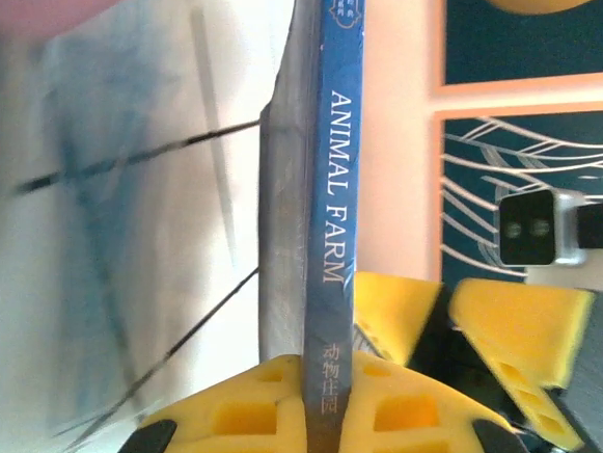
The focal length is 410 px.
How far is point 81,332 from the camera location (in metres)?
0.156

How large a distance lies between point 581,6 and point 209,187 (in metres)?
0.470

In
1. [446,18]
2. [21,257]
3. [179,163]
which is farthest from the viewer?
[446,18]

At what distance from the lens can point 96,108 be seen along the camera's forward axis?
158 millimetres

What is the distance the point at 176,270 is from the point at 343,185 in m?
0.157

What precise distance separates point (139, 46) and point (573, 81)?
1.605ft

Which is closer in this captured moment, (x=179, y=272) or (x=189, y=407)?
(x=189, y=407)

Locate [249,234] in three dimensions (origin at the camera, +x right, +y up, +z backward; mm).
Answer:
(-35, -5, -279)

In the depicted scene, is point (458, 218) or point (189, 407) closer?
point (189, 407)

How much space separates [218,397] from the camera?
2.82 inches

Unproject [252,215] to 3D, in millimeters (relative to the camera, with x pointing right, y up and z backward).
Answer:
(-33, 7, -281)

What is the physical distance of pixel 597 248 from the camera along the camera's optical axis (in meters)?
0.205

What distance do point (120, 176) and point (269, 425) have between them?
0.440 ft

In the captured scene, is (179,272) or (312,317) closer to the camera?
(312,317)

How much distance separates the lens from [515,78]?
0.484m

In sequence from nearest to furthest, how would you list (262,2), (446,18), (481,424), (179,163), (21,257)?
(481,424) → (21,257) → (179,163) → (262,2) → (446,18)

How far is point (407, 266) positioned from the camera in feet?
1.966

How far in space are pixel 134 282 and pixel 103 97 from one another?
0.256ft

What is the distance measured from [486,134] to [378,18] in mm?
198

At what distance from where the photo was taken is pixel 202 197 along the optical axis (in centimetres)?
22.7

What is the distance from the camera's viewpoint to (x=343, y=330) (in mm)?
71

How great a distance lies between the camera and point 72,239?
0.151 m

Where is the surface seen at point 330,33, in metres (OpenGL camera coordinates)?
(0.005, 0.032, -0.069)
